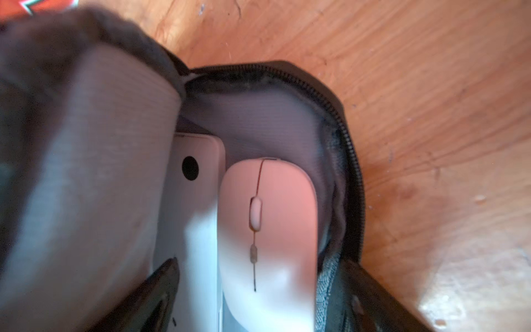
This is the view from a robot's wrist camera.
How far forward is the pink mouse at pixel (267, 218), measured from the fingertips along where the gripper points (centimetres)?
2.0 centimetres
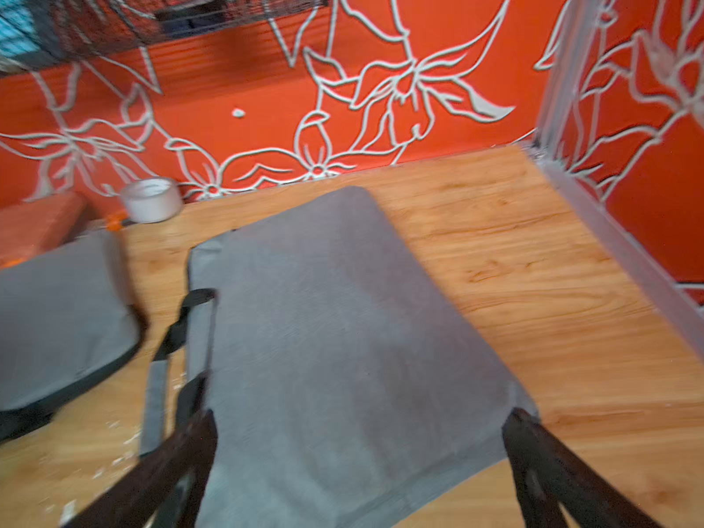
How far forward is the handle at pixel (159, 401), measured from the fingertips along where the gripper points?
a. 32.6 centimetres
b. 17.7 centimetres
b. 17.7 centimetres
